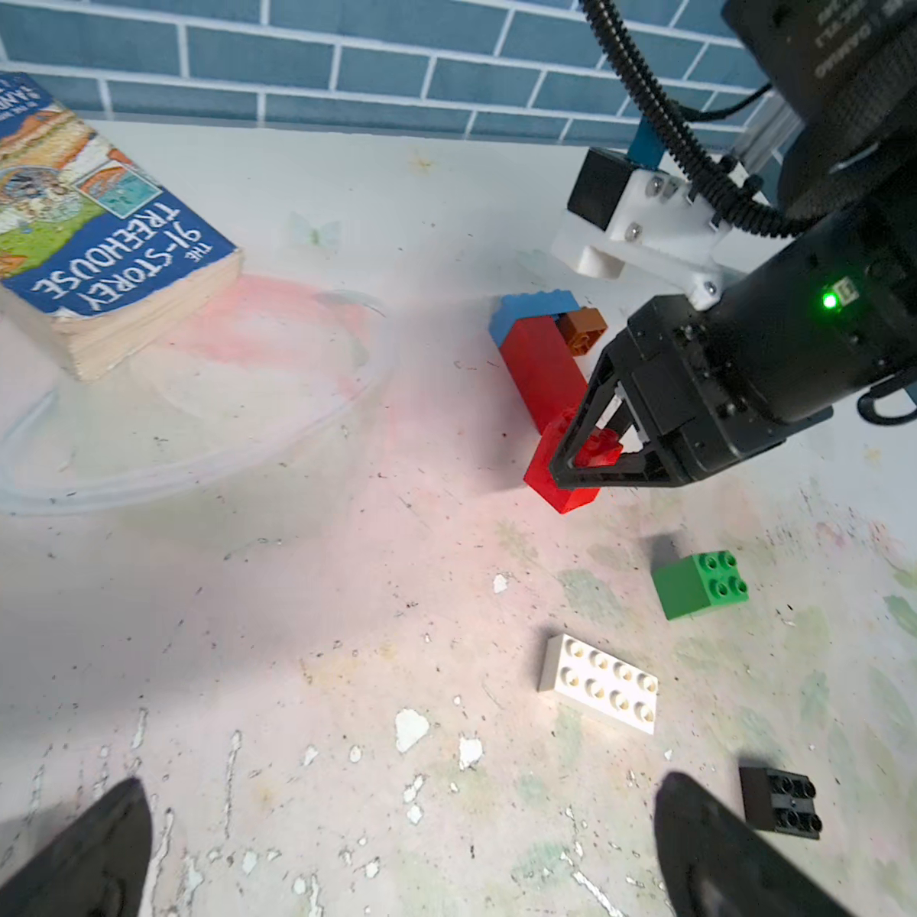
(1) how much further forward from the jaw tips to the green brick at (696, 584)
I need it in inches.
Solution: 7.8 inches
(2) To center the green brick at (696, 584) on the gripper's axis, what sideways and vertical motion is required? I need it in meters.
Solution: right 0.183 meters, down 0.105 meters
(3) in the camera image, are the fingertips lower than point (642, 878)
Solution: no
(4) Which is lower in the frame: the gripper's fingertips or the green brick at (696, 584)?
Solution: the gripper's fingertips
